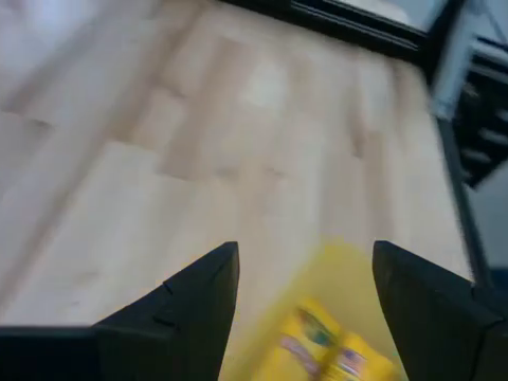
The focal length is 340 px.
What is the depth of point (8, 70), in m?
0.29
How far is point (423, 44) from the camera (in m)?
0.47
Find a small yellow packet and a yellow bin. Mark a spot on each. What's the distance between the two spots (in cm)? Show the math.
Small yellow packet: at (296, 359), depth ≈ 20.4 cm
Yellow bin: at (333, 279), depth ≈ 24.8 cm
Offset in the image plane ≈ 4.7 cm
Depth offset = 24.8 - 20.4 = 4.4 cm
Total distance = √(offset in the image plane² + depth offset²) = √(4.7² + 4.4²) = 6.4 cm
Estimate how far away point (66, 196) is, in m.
0.24
